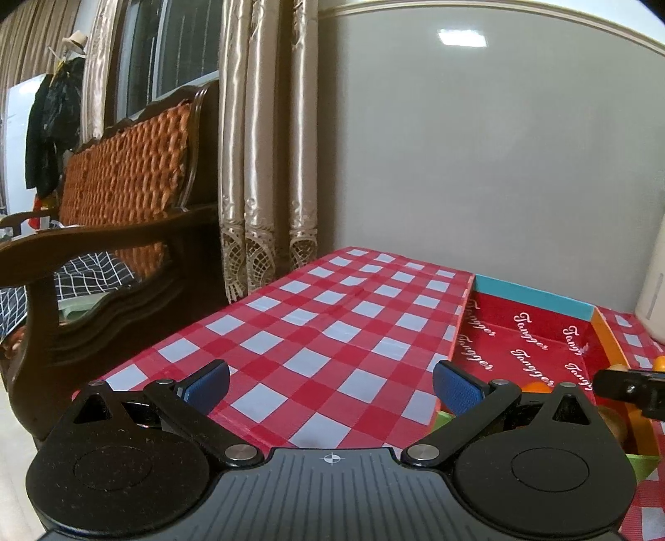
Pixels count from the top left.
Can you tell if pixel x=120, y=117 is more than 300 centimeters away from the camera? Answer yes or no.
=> no
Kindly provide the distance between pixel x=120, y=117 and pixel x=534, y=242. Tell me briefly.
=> The straight-line distance between pixel x=120, y=117 and pixel x=534, y=242 is 195.7 centimeters.
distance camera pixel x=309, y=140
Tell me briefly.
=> Looking through the camera, pixel x=309, y=140 is about 56.0 centimeters away.
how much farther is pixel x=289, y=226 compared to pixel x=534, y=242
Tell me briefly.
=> The range offset of pixel x=289, y=226 beyond pixel x=534, y=242 is 16.9 centimeters.
